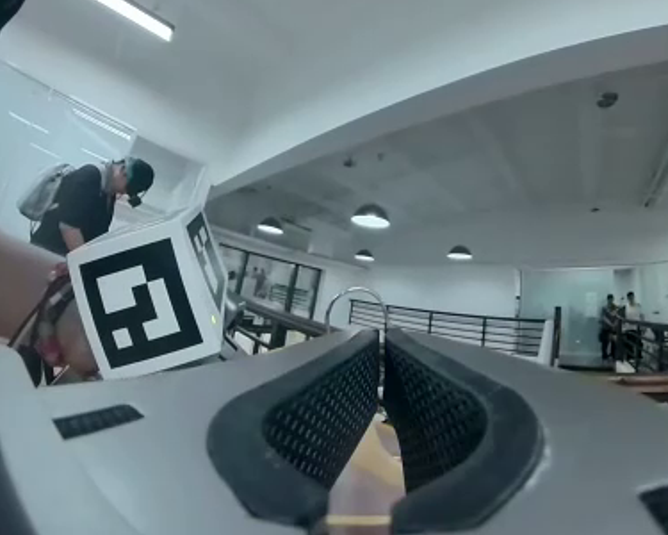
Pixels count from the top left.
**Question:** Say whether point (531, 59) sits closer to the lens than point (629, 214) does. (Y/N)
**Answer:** Y.

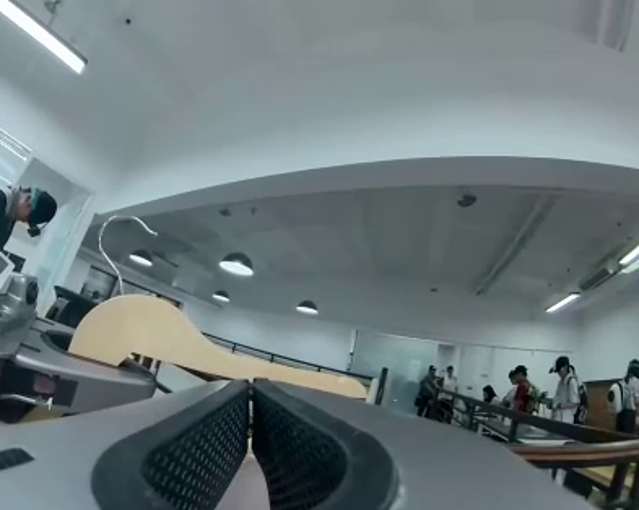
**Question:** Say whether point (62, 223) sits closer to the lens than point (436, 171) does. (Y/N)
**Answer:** N.

